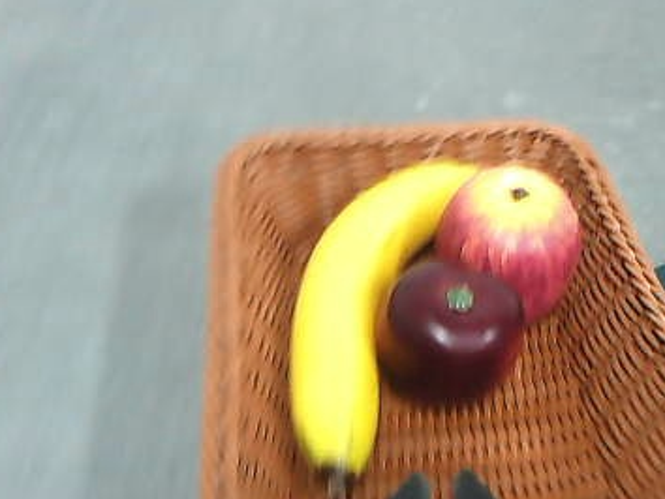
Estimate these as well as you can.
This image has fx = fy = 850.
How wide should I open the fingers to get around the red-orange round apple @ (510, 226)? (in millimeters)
65 mm
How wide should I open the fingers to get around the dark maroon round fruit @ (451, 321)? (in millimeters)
60 mm
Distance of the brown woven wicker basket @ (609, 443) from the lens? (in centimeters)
36.5 cm
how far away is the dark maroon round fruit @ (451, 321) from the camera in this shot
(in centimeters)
34.5 cm
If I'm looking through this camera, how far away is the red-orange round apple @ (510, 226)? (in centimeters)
38.1 cm
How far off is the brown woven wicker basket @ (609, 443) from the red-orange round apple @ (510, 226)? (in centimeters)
10.4 cm
